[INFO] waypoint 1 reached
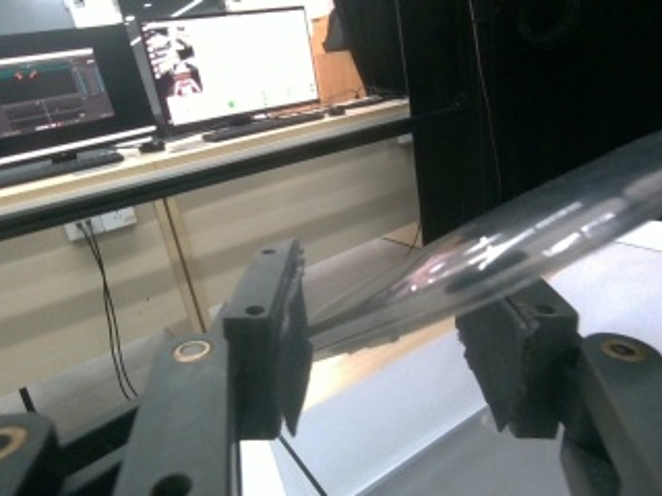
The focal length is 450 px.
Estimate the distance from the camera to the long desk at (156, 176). 954 mm
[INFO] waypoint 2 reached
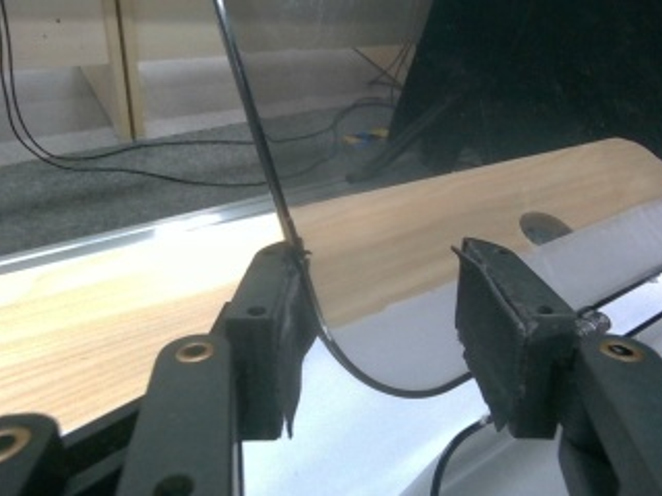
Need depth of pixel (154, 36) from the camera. 1142 mm
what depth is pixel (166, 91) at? 1522 mm
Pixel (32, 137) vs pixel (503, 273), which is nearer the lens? pixel (503, 273)
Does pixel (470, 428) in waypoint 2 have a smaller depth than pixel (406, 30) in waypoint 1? yep
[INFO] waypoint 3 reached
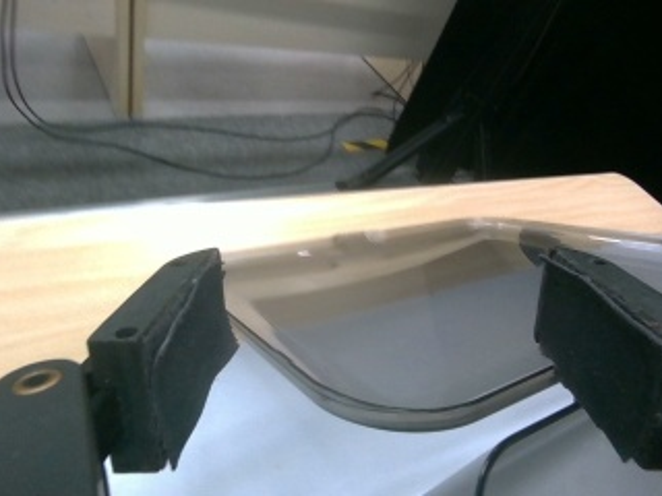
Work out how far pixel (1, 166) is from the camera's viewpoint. 1034 mm
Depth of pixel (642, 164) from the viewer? 1094 mm
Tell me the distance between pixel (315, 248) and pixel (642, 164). 1157 mm
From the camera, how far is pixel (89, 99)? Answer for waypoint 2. 1393 mm
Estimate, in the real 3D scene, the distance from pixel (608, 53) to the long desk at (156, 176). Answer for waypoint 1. 1113 mm
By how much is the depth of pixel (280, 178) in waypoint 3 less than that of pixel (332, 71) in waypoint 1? 499 mm
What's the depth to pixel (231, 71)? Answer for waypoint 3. 1642 mm
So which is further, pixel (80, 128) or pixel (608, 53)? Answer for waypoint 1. pixel (80, 128)
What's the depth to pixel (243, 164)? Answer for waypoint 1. 1007 mm
